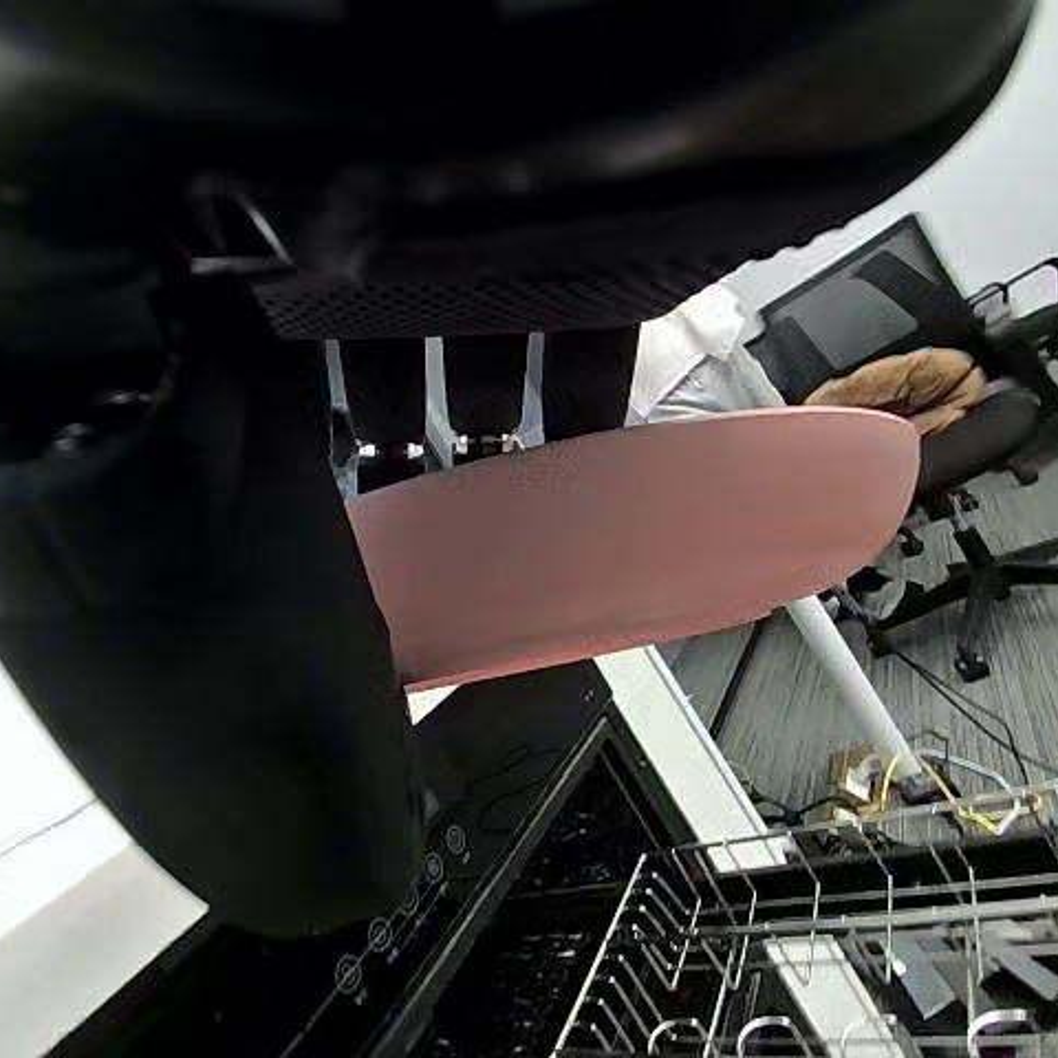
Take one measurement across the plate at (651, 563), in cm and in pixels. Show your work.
Actual span ≈ 3.1 cm
Opposite edges: (624, 430), (668, 640)
Span in pixels = √((668 - 624)² + (640 - 430)²) = 215 px
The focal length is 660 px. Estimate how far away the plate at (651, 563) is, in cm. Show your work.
Distance from the camera = focal length × actual span / span in pixels = 660 × 3.1 / 215 = 9.5 cm
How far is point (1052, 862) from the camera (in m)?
0.38
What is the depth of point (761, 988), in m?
0.51
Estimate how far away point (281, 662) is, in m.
0.06
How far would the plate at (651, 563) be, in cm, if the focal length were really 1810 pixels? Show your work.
Distance from the camera = focal length × actual span / span in pixels = 1810 × 3.1 / 215 = 26.1 cm
